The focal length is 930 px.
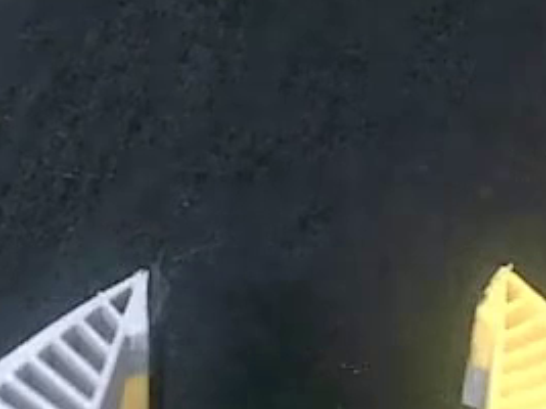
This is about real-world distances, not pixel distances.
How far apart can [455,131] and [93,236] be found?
0.072 m

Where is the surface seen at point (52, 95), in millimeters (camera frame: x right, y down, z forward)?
(-41, -20, 171)

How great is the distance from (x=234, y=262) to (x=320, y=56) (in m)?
0.045

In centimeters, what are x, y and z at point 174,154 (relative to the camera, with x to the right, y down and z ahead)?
(-1.8, -0.9, 17.1)

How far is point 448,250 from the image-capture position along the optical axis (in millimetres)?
175

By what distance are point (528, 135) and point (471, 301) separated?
0.036 meters

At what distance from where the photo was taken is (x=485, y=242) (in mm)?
176

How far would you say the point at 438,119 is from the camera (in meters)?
0.181

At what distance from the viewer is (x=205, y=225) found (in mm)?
169

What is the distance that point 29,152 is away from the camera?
16.7 cm

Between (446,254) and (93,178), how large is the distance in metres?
0.067

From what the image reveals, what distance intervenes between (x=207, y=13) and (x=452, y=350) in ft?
0.258

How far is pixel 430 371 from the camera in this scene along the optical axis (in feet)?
0.553

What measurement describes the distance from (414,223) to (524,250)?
2.2 centimetres

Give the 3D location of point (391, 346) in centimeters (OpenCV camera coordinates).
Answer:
(2.1, 2.6, 16.9)

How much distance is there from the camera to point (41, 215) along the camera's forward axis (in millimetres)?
165

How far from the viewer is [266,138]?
0.175 meters

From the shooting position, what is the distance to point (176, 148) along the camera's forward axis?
17.2 centimetres
